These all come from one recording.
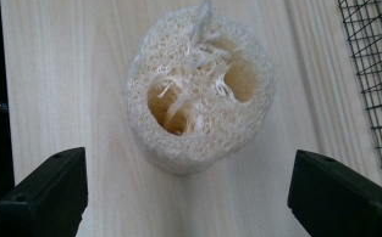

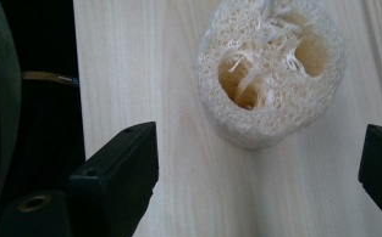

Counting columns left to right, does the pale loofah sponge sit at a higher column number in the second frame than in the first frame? Yes.
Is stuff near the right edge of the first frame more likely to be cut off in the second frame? Yes.
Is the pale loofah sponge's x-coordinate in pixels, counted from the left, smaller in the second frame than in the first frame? No.
